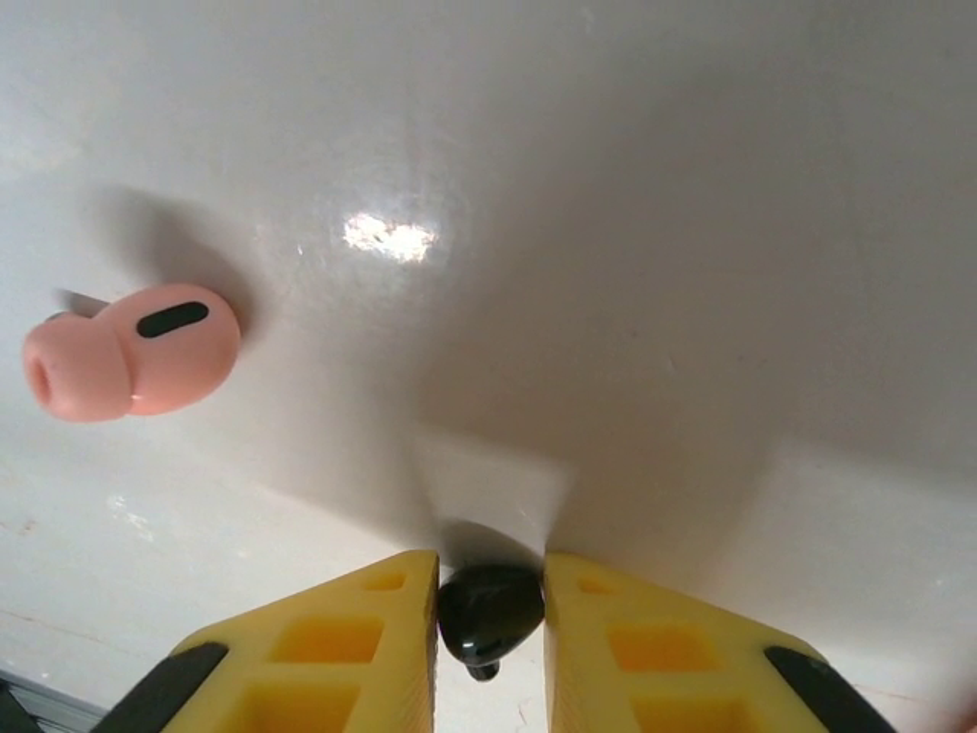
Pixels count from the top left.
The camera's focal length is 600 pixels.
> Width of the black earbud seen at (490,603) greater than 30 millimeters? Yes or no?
no
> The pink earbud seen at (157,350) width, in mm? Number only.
14
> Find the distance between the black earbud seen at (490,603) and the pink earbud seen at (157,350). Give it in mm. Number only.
55
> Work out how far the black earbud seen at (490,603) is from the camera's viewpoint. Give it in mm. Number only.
85
